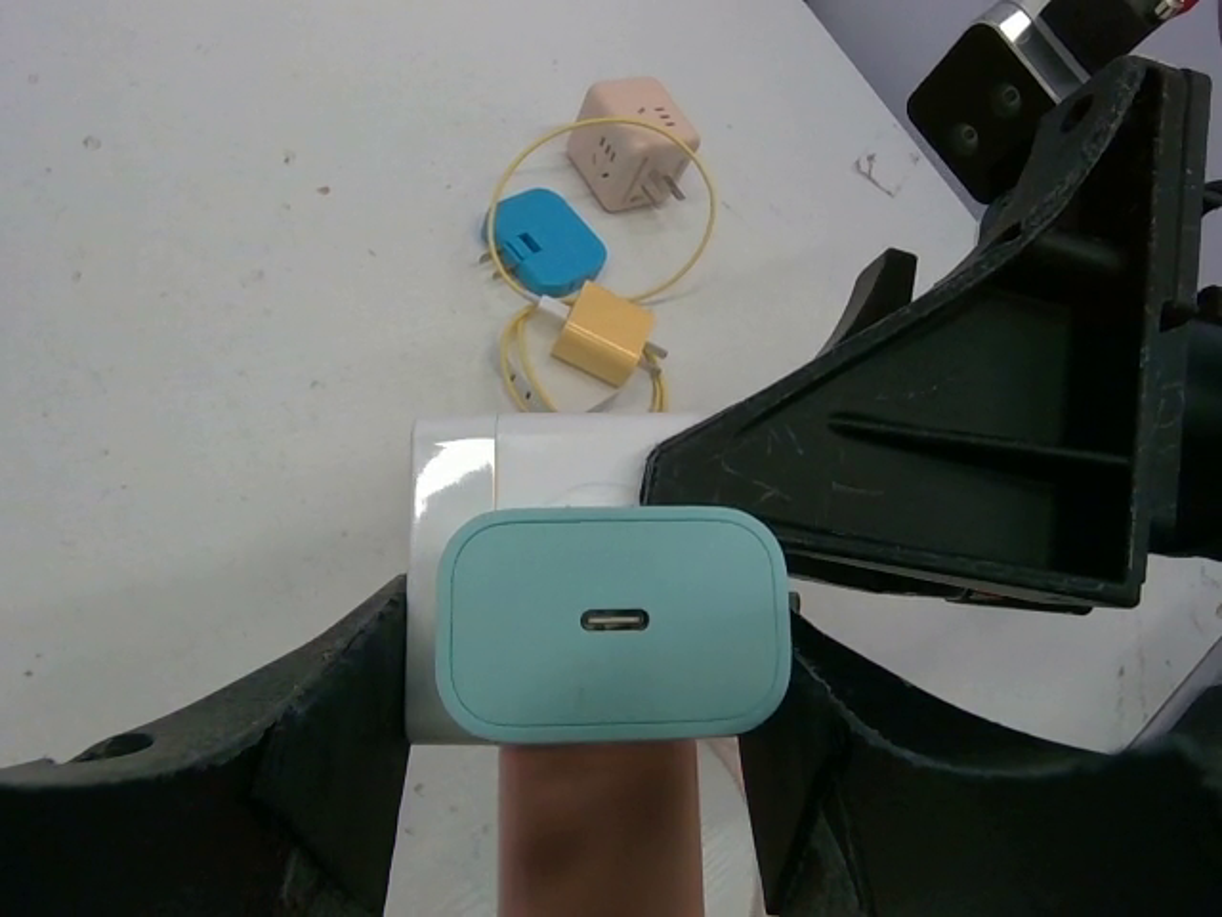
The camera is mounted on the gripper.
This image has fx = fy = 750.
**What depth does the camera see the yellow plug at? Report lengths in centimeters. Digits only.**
37.7

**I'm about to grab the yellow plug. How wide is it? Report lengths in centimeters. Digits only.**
4.2

